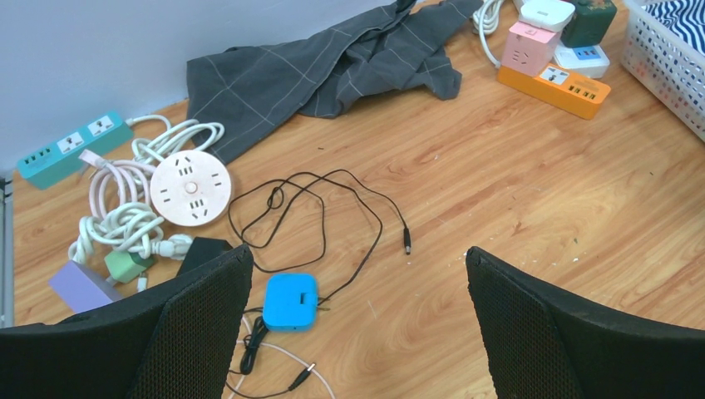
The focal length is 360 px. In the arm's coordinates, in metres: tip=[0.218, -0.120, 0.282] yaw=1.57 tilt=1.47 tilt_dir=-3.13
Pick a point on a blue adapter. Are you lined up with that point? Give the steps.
Blue adapter: at (290, 302)
Where the gripper would land if lowered straight down: (385, 367)
Error right in the picture ~ -0.102 m
Error up in the picture ~ 0.062 m
Picture right, in the arm's axes = (cos(yaw), sin(yaw)) = (cos(1.57), sin(1.57)) = (0.001, 1.000)
Picture up, in the arm's axes = (-sin(yaw), cos(yaw)) = (-1.000, 0.001)
Move = error right * picture right + error up * picture up = -0.102 * (0.001, 1.000) + 0.062 * (-1.000, 0.001) = (-0.062, -0.102) m
Target = tip + move = (0.218, -0.120) + (-0.062, -0.102) = (0.156, -0.222) m
Distance to move = sqrt((-0.062)**2 + (-0.102)**2) = 0.119 m
Lined up (within 0.02 m)? 0.119 >= 0.02, so no
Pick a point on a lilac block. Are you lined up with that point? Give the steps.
Lilac block: at (83, 287)
Where the gripper would land if lowered straight down: (385, 367)
Error right in the picture ~ -0.310 m
Error up in the picture ~ 0.061 m
Picture right, in the arm's axes = (cos(yaw), sin(yaw)) = (cos(1.57), sin(1.57)) = (0.001, 1.000)
Picture up, in the arm's axes = (-sin(yaw), cos(yaw)) = (-1.000, 0.001)
Move = error right * picture right + error up * picture up = -0.310 * (0.001, 1.000) + 0.061 * (-1.000, 0.001) = (-0.061, -0.310) m
Target = tip + move = (0.218, -0.120) + (-0.061, -0.310) = (0.157, -0.430) m
Distance to move = sqrt((-0.061)**2 + (-0.310)**2) = 0.316 m
Lined up (within 0.02 m)? 0.316 >= 0.02, so no
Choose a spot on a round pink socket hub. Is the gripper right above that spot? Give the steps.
Round pink socket hub: at (191, 187)
Where the gripper would land if lowered straight down: (385, 367)
Error right in the picture ~ -0.244 m
Error up in the picture ~ 0.204 m
Picture right, in the arm's axes = (cos(yaw), sin(yaw)) = (cos(1.57), sin(1.57)) = (0.001, 1.000)
Picture up, in the arm's axes = (-sin(yaw), cos(yaw)) = (-1.000, 0.001)
Move = error right * picture right + error up * picture up = -0.244 * (0.001, 1.000) + 0.204 * (-1.000, 0.001) = (-0.204, -0.244) m
Target = tip + move = (0.218, -0.120) + (-0.204, -0.244) = (0.014, -0.364) m
Distance to move = sqrt((-0.204)**2 + (-0.244)**2) = 0.318 m
Lined up (within 0.02 m)? 0.318 >= 0.02, so no
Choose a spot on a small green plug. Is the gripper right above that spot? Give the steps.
Small green plug: at (125, 264)
Where the gripper would land if lowered straight down: (385, 367)
Error right in the picture ~ -0.313 m
Error up in the picture ~ 0.107 m
Picture right, in the arm's axes = (cos(yaw), sin(yaw)) = (cos(1.57), sin(1.57)) = (0.001, 1.000)
Picture up, in the arm's axes = (-sin(yaw), cos(yaw)) = (-1.000, 0.001)
Move = error right * picture right + error up * picture up = -0.313 * (0.001, 1.000) + 0.107 * (-1.000, 0.001) = (-0.107, -0.313) m
Target = tip + move = (0.218, -0.120) + (-0.107, -0.313) = (0.111, -0.433) m
Distance to move = sqrt((-0.107)**2 + (-0.313)**2) = 0.331 m
Lined up (within 0.02 m)? 0.331 >= 0.02, so no
